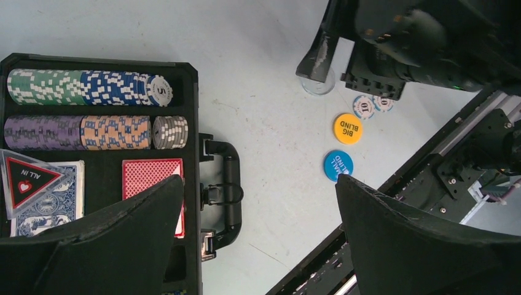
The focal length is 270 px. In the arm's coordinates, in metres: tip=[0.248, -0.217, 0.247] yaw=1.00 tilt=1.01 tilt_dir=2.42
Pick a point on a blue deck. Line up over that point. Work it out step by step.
Blue deck: pixel (52, 206)
Going straight down, the gripper lands at: (224, 178)
Gap right in the image ≈ -0.186 m
Gap up in the image ≈ -0.027 m
Image right, in the arm's axes = (cos(yaw), sin(yaw)) = (cos(1.00), sin(1.00)) = (0.540, 0.841)
Image up, in the arm's axes = (-sin(yaw), cos(yaw)) = (-0.841, 0.540)
Move = gap right · image right + gap up · image up = -0.186 · (0.540, 0.841) + (-0.027) · (-0.841, 0.540) = (-0.078, -0.171) m
Target = tip + move = (0.248, -0.217) + (-0.078, -0.171) = (0.170, -0.388) m
Distance to move = √((-0.078)² + (-0.171)²) = 0.188 m
Already lined up (within 0.02 m)? 0.188 ≥ 0.02, so no
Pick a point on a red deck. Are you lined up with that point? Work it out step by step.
Red deck: pixel (150, 176)
Going straight down, the gripper lands at: (224, 178)
Gap right in the image ≈ -0.088 m
Gap up in the image ≈ 0.004 m
Image right, in the arm's axes = (cos(yaw), sin(yaw)) = (cos(1.00), sin(1.00)) = (0.540, 0.841)
Image up, in the arm's axes = (-sin(yaw), cos(yaw)) = (-0.841, 0.540)
Move = gap right · image right + gap up · image up = -0.088 · (0.540, 0.841) + 0.004 · (-0.841, 0.540) = (-0.051, -0.072) m
Target = tip + move = (0.248, -0.217) + (-0.051, -0.072) = (0.197, -0.289) m
Distance to move = √((-0.051)² + (-0.072)²) = 0.088 m
Lined up (within 0.02 m)? 0.088 ≥ 0.02, so no
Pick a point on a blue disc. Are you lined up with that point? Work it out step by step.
Blue disc: pixel (338, 165)
Going straight down, the gripper lands at: (224, 178)
Gap right in the image ≈ 0.180 m
Gap up in the image ≈ 0.019 m
Image right, in the arm's axes = (cos(yaw), sin(yaw)) = (cos(1.00), sin(1.00)) = (0.540, 0.841)
Image up, in the arm's axes = (-sin(yaw), cos(yaw)) = (-0.841, 0.540)
Move = gap right · image right + gap up · image up = 0.180 · (0.540, 0.841) + 0.019 · (-0.841, 0.540) = (0.081, 0.162) m
Target = tip + move = (0.248, -0.217) + (0.081, 0.162) = (0.329, -0.055) m
Distance to move = √(0.081² + 0.162²) = 0.181 m
Lined up (within 0.02 m)? 0.181 ≥ 0.02, so no
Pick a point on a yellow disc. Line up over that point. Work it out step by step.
Yellow disc: pixel (348, 129)
Going straight down, the gripper lands at: (224, 178)
Gap right in the image ≈ 0.200 m
Gap up in the image ≈ 0.077 m
Image right, in the arm's axes = (cos(yaw), sin(yaw)) = (cos(1.00), sin(1.00)) = (0.540, 0.841)
Image up, in the arm's axes = (-sin(yaw), cos(yaw)) = (-0.841, 0.540)
Move = gap right · image right + gap up · image up = 0.200 · (0.540, 0.841) + 0.077 · (-0.841, 0.540) = (0.043, 0.210) m
Target = tip + move = (0.248, -0.217) + (0.043, 0.210) = (0.291, -0.007) m
Distance to move = √(0.043² + 0.210²) = 0.214 m
Already lined up (within 0.02 m)? 0.214 ≥ 0.02, so no
